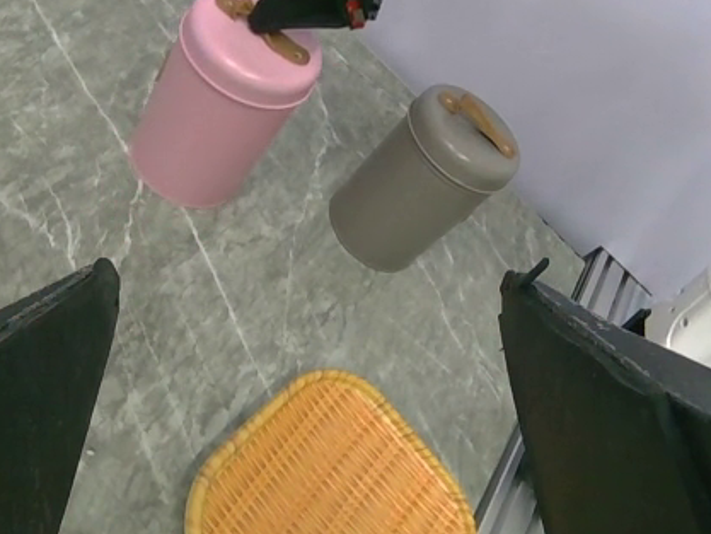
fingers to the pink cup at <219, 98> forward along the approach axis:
28.3 centimetres.
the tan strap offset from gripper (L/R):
Right by 12.2 centimetres.
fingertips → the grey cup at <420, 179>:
42.4 centimetres.
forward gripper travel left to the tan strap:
33.3 centimetres.
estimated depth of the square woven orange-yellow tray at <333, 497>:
48.6 centimetres.
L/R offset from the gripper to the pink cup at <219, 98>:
Left by 8.0 centimetres.
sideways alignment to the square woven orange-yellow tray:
Right by 0.5 centimetres.
